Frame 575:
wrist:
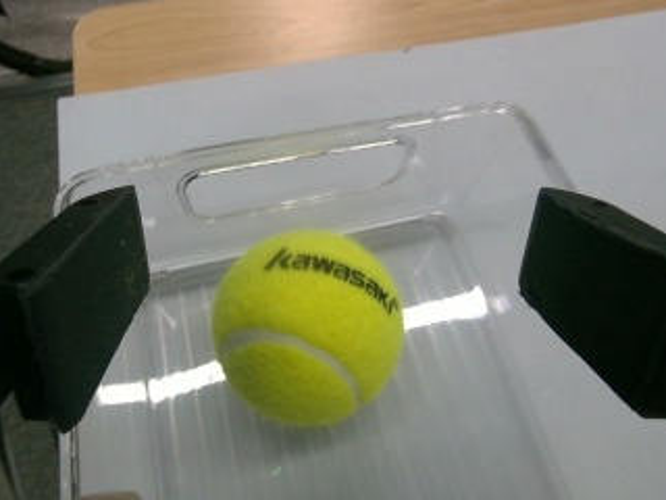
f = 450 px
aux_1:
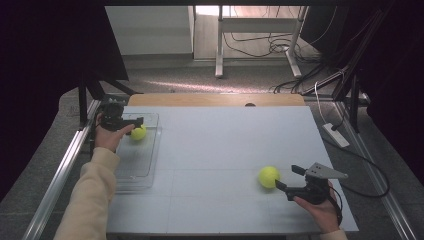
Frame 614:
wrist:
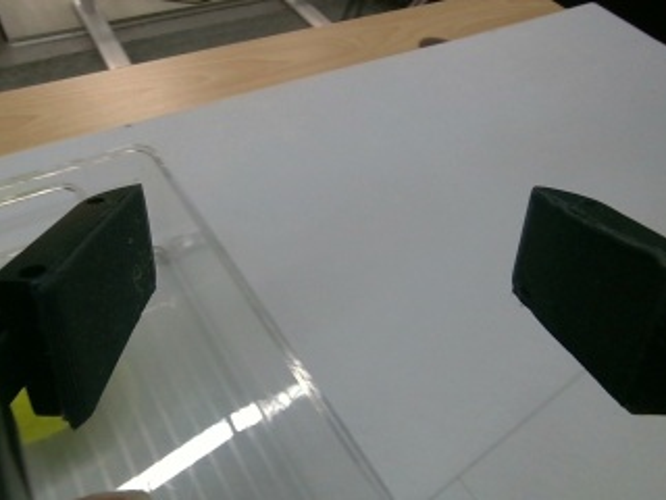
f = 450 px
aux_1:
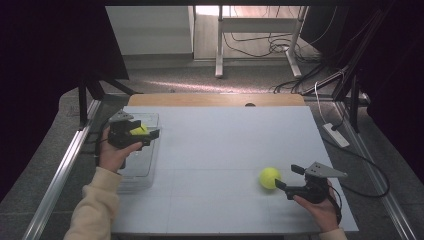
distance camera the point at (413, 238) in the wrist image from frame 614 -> ~29.5 centimetres
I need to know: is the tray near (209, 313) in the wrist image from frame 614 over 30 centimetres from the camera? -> No
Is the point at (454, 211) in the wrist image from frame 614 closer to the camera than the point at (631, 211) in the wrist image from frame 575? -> No
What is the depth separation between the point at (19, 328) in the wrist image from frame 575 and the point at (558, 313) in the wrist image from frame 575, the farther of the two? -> ~2.9 centimetres
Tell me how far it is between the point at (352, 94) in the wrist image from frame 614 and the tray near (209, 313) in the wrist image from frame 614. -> ~23.2 centimetres
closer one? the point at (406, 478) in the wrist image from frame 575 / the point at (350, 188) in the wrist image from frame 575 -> The point at (406, 478) in the wrist image from frame 575
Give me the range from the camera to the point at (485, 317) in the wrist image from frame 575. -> ~20.0 centimetres
